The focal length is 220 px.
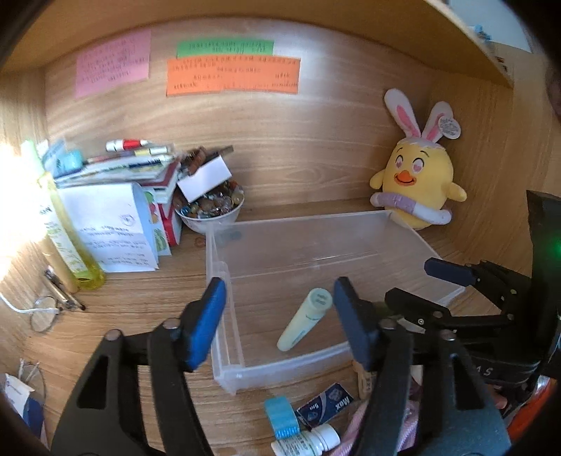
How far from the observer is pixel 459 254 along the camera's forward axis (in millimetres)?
327

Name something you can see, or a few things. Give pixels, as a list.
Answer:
- pale green tube (303,321)

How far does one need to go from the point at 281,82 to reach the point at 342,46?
0.435ft

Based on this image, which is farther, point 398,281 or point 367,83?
point 367,83

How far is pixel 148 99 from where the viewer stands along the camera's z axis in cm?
24.0

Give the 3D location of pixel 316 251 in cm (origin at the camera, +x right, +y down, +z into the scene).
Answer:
(4.6, 3.1, 28.6)

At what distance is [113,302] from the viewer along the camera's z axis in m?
0.203

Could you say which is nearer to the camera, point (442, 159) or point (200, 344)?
point (200, 344)

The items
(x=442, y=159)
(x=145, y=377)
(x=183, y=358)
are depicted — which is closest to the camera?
(x=183, y=358)

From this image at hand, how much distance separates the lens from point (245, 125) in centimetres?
31.5

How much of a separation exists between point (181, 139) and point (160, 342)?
0.319 meters

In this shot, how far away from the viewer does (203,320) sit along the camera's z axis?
8.0 cm

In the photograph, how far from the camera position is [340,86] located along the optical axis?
309 mm

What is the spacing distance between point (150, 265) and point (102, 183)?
0.433 feet

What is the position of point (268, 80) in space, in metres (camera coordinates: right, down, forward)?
(-0.021, -0.228, 0.280)

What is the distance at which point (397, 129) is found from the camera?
384mm

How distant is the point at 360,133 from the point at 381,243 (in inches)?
8.53

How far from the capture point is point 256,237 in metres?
0.247
